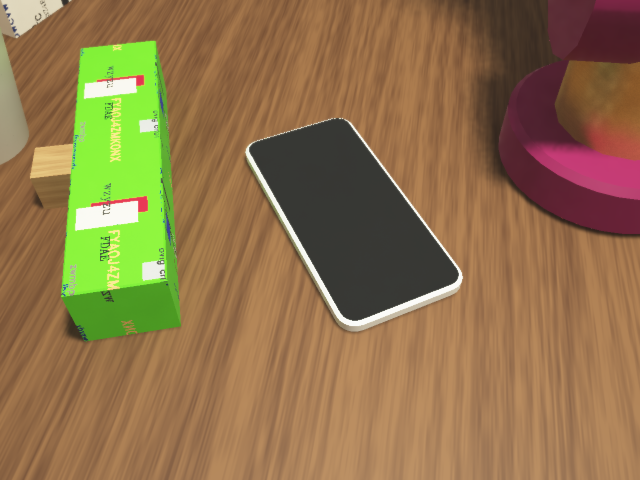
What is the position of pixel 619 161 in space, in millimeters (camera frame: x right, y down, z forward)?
(162, -42, 353)

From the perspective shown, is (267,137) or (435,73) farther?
(435,73)

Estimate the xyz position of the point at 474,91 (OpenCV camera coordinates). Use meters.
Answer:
(0.106, -0.102, 0.449)

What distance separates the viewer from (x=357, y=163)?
0.391 meters

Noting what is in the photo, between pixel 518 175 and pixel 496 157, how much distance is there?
30 mm

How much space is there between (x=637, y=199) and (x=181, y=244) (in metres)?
0.244

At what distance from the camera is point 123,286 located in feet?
0.968

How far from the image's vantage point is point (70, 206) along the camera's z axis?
1.070 ft

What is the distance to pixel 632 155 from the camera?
0.352 metres

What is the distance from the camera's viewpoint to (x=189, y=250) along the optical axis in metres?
0.359

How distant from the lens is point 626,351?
12.52 inches

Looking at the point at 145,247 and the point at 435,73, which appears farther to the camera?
the point at 435,73

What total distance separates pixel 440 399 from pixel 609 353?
8.8cm

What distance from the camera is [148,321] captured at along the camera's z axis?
0.318 metres

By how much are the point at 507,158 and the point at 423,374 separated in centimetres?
15.1

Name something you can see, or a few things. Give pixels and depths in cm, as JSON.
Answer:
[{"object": "phone", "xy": [351, 224], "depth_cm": 36.0}]

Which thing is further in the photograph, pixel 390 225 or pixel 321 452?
pixel 390 225

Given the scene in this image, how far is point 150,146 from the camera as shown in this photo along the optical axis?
355mm
